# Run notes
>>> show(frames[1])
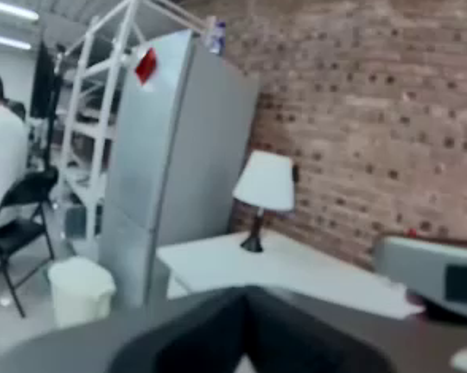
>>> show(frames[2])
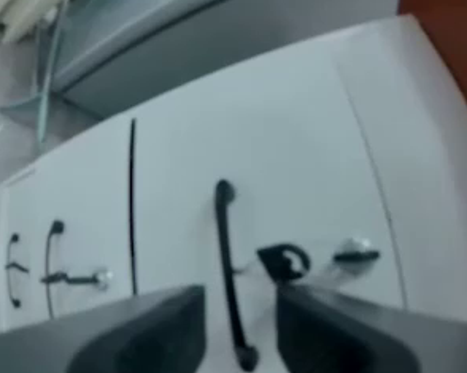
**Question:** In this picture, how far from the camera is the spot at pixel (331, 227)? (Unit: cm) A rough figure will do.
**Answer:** 13

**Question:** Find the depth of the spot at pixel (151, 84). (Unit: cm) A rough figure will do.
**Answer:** 56

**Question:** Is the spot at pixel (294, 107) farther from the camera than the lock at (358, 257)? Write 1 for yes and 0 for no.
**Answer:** 1

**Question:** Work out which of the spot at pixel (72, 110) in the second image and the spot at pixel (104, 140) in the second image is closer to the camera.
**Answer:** spot at pixel (104, 140) in the second image

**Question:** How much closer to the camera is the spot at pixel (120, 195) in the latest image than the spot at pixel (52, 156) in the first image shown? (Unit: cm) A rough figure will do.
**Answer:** 225

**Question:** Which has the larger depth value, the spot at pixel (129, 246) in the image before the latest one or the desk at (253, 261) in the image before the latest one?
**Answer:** spot at pixel (129, 246) in the image before the latest one

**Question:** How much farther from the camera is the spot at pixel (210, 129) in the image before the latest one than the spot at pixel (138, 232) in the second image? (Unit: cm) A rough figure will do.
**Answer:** 88

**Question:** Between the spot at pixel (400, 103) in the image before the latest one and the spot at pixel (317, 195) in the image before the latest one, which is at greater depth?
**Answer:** spot at pixel (317, 195) in the image before the latest one

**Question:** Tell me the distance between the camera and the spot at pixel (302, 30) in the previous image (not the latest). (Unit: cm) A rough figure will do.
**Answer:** 114

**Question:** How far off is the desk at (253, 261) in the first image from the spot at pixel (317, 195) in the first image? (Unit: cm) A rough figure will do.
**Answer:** 50

